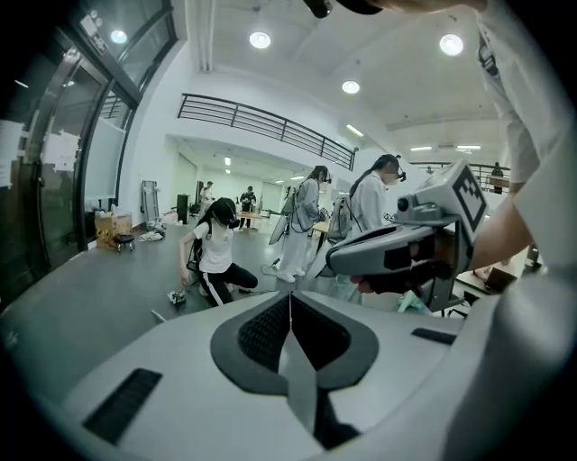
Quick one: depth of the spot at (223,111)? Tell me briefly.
Measured from the camera, the spot at (223,111) is 305.9 cm away.
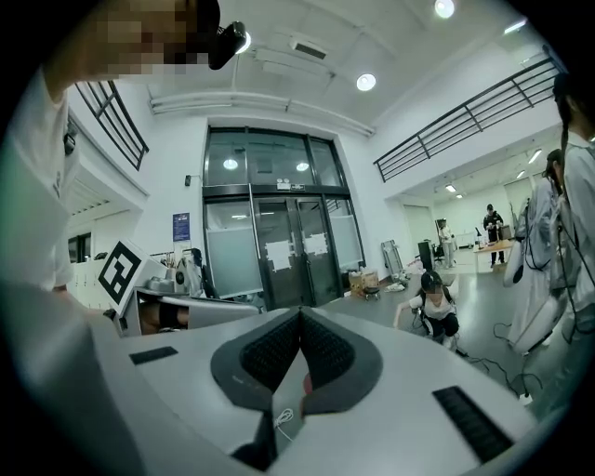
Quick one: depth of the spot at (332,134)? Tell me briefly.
Measured from the camera, the spot at (332,134) is 390.2 cm away.
